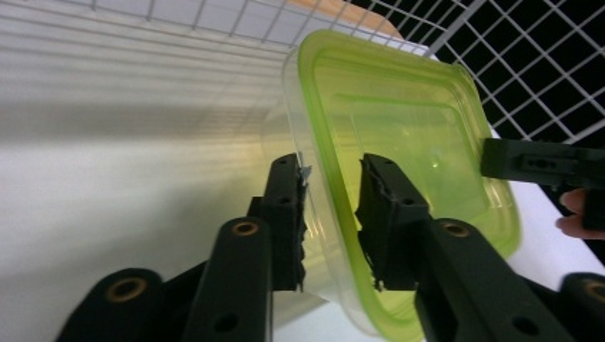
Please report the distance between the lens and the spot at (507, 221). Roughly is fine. Approximately 7 inches.
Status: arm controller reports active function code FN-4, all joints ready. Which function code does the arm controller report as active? FN-4
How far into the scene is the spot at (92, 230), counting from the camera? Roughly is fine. Approximately 4 inches.
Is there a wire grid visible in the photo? Yes, there is.
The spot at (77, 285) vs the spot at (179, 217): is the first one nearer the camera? Yes.
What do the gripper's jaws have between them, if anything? They are gripping the edge of a see-through plastic container with a lime-green lid.
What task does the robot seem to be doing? It seems to be handling a lidded plastic container, perhaps to open or close it.
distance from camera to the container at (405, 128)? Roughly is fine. Approximately 6 inches.
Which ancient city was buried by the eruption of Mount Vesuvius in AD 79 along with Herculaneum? Pompeii
